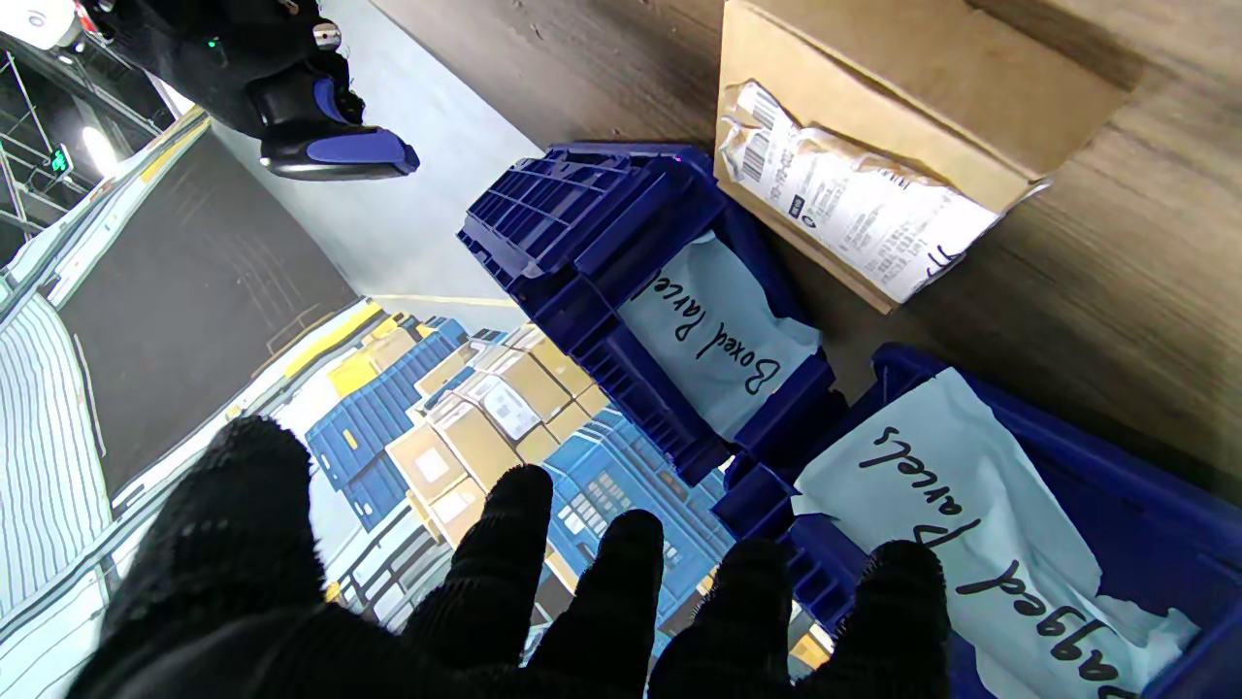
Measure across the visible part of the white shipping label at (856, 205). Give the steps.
Real size ≈ 9.3 cm
Edge pixels: (733, 133), (954, 262)
Apparent size = √((954 − 733)² + (262 − 133)²) = 256 px
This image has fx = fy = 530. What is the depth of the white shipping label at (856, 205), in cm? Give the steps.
Distance from the camera = focal length × real size / apparent size = 530 × 9.3 / 256 = 19.3 cm
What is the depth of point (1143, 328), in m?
0.17
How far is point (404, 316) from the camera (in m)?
0.69
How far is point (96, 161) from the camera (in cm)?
398.5
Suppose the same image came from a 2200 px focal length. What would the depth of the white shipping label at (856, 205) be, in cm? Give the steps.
Distance from the camera = focal length × real size / apparent size = 2200 × 9.3 / 256 = 79.9 cm
